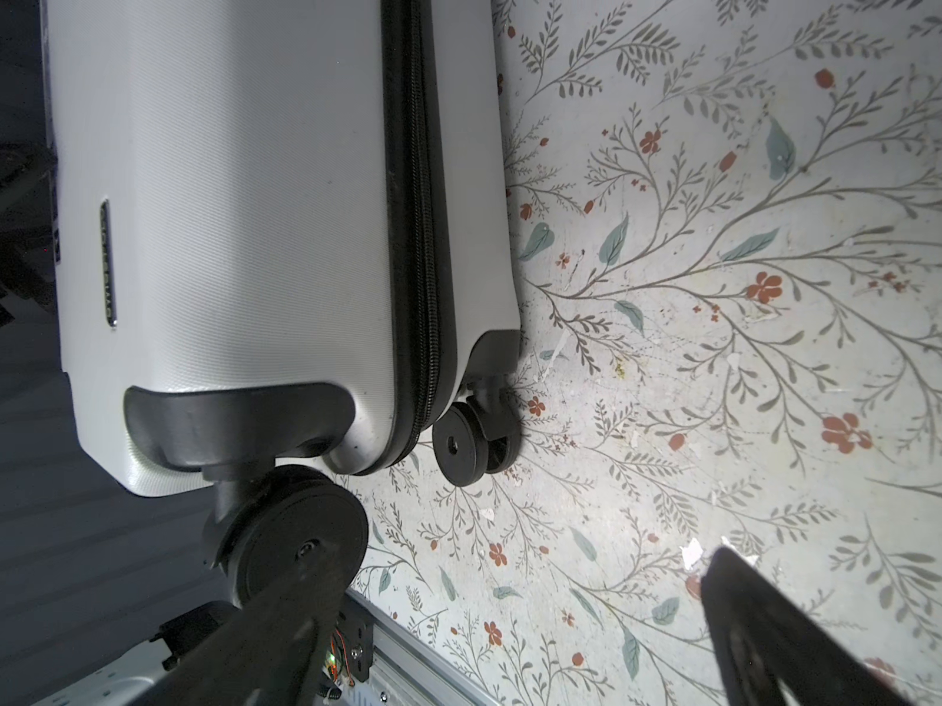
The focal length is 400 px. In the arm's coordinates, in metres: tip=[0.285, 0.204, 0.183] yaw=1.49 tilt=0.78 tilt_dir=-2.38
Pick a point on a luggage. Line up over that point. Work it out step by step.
Luggage: pixel (234, 213)
Going straight down, the gripper lands at: (692, 440)
Offset right in the picture ≈ -0.127 m
Offset up in the picture ≈ 0.101 m
Picture right, in the arm's axes = (cos(yaw), sin(yaw)) = (cos(1.49), sin(1.49)) = (0.081, 0.997)
Picture up, in the arm's axes = (-sin(yaw), cos(yaw)) = (-0.997, 0.081)
Move = offset right × picture right + offset up × picture up = -0.127 × (0.081, 0.997) + 0.101 × (-0.997, 0.081) = (-0.111, -0.118) m
Goal = tip + move = (0.285, 0.204) + (-0.111, -0.118) = (0.174, 0.086) m
Length of the move = √((-0.111)² + (-0.118)²) = 0.162 m
Lined up to begin with (within 0.02 m)? 0.162 ≥ 0.02, so no
